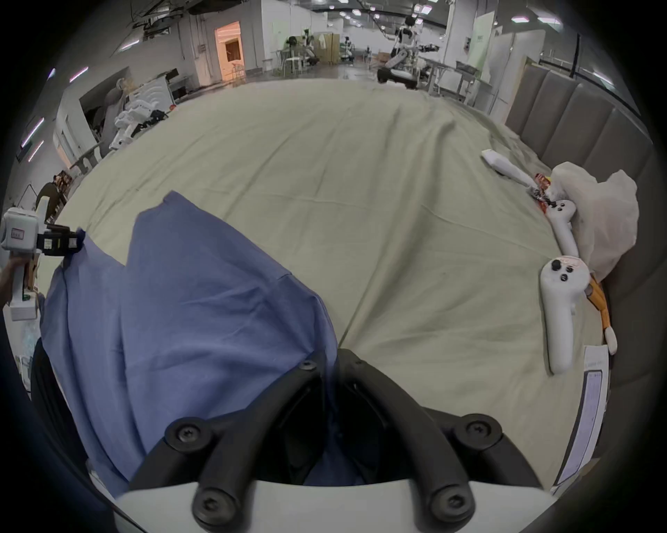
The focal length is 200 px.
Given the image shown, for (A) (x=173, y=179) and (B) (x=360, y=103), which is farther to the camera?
(B) (x=360, y=103)

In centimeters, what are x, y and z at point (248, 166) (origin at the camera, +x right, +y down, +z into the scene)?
(-10.3, -12.2, 20.6)

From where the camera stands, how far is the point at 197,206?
17.5 centimetres

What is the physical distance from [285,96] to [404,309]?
0.574 m

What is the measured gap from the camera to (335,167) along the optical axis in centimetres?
20.3

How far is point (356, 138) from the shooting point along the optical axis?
0.240 m

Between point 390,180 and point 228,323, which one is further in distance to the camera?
point 390,180

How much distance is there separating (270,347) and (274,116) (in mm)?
390

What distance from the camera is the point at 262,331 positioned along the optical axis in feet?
0.385

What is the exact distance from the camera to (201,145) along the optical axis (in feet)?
0.822

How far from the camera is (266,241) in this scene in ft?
0.501

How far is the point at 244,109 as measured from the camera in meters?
0.343

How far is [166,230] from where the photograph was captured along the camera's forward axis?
0.490 feet

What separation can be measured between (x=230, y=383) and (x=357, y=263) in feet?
0.398

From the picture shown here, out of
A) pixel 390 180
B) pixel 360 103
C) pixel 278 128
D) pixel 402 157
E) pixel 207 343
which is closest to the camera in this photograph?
pixel 207 343

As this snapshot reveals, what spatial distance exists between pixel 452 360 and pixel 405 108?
49.9 centimetres

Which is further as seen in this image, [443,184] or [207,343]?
[443,184]

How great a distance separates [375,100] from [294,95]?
212 mm

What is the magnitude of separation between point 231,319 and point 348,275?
88mm

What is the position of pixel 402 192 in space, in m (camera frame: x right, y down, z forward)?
(0.070, -0.077, 0.185)

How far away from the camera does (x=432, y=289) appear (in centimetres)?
13.6

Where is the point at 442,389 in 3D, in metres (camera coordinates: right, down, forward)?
(0.072, 0.081, 0.101)

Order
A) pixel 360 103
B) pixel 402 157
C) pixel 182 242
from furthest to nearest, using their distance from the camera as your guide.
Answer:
1. pixel 360 103
2. pixel 402 157
3. pixel 182 242
